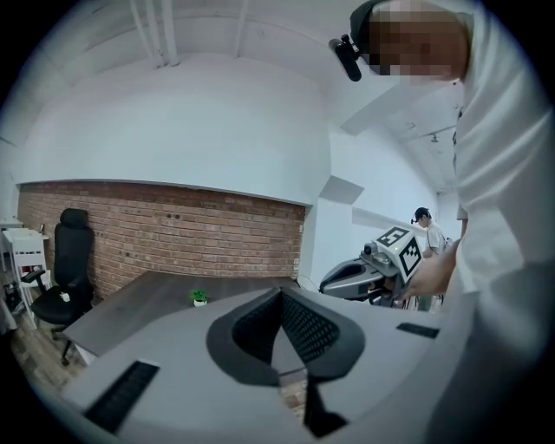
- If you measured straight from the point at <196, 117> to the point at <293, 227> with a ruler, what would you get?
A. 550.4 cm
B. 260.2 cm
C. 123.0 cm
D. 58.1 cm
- C.
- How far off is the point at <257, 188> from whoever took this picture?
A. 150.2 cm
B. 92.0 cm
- B.
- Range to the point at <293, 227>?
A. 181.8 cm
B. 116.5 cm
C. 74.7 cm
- B.
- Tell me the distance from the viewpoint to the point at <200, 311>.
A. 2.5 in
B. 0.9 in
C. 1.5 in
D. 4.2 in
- A.
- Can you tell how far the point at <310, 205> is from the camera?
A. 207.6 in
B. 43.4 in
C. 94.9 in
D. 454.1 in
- B.
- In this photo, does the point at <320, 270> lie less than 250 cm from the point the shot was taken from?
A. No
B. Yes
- B.
